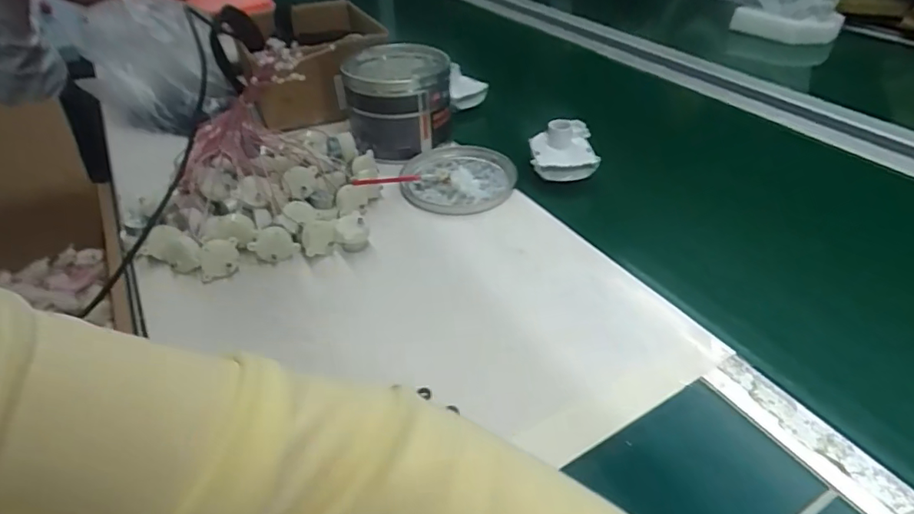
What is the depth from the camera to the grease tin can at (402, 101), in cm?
67.5
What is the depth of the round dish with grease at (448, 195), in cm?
62.1
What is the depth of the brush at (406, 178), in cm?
59.4
